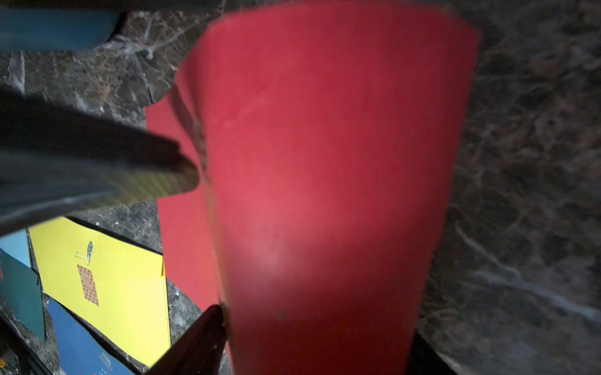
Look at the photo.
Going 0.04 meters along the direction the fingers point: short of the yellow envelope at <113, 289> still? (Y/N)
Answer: Y.
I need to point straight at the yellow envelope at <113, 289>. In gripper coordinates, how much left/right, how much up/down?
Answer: Left by 16.7 centimeters and down by 7.0 centimeters.
